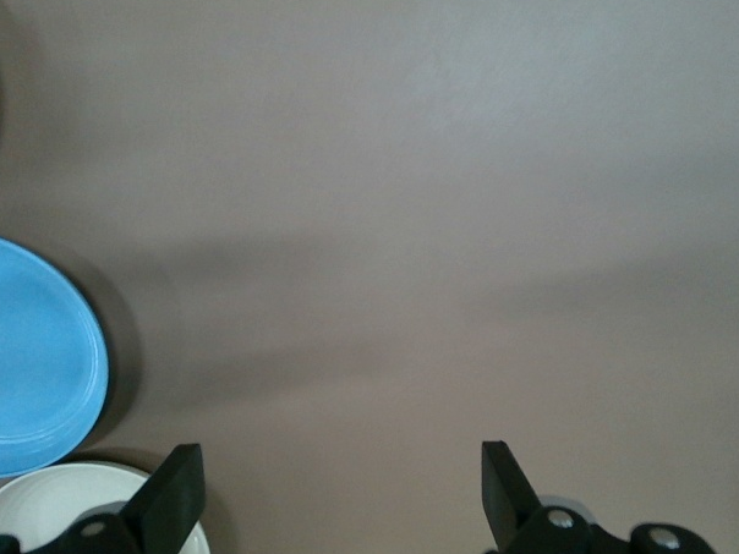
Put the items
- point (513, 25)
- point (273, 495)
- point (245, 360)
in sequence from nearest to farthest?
point (513, 25) → point (245, 360) → point (273, 495)

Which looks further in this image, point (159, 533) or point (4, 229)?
point (4, 229)

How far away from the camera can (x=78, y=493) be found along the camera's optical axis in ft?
1.357

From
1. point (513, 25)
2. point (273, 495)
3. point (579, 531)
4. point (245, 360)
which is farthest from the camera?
point (273, 495)

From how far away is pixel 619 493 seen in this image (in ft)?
1.460

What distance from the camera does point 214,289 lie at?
15.04 inches

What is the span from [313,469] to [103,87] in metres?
0.351

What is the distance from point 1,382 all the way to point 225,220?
0.225 metres

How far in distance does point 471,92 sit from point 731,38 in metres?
0.201

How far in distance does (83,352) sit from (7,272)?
81mm

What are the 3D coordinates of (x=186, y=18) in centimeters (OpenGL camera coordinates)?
(-12.9, 18.3, -33.4)

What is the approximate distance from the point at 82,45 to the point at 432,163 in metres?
0.265

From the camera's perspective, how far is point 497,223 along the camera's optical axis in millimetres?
379

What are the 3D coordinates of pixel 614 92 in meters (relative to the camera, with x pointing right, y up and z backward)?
(0.188, 0.142, -0.358)

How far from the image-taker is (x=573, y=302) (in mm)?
399

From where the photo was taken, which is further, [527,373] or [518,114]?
[527,373]

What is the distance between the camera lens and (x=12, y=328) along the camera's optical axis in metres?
0.368

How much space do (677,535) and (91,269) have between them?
1.318 ft

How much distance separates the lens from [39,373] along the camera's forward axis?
14.88 inches

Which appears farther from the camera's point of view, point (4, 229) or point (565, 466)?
point (565, 466)

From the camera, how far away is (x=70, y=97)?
34.3cm

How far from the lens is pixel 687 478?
0.445 m

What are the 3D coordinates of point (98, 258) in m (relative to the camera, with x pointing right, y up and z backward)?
(-0.213, 0.014, -0.372)
